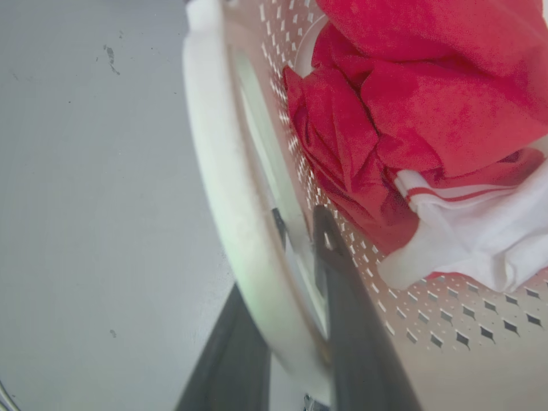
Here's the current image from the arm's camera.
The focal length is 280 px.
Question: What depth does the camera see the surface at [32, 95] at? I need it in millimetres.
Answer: ~447 mm

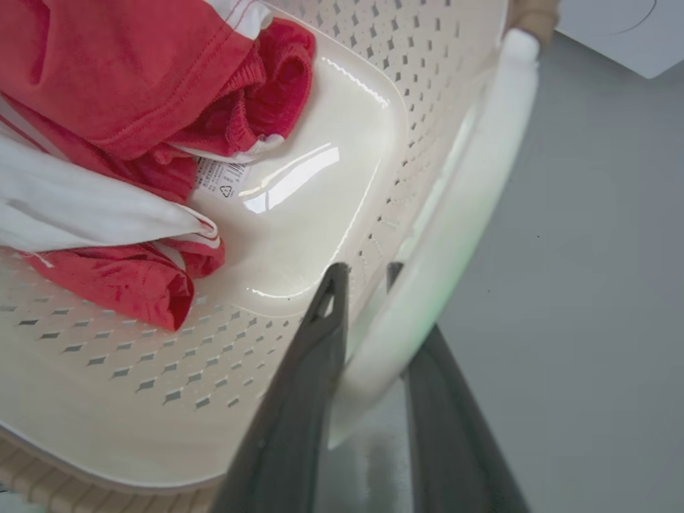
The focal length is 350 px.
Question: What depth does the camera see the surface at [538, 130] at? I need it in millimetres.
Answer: ~388 mm

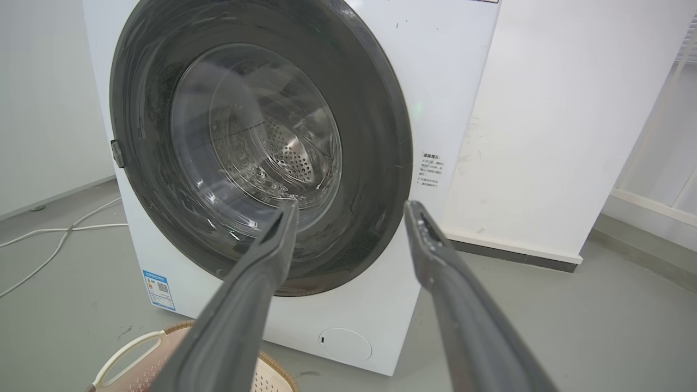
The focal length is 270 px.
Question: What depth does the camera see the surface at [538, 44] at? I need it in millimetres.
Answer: ~748 mm

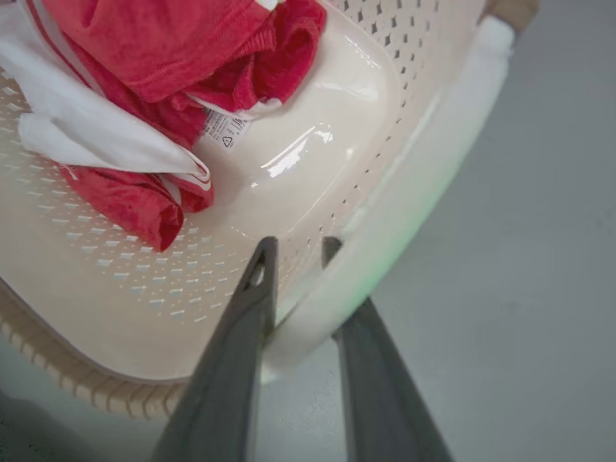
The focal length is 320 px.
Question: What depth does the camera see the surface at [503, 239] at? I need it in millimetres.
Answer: ~254 mm

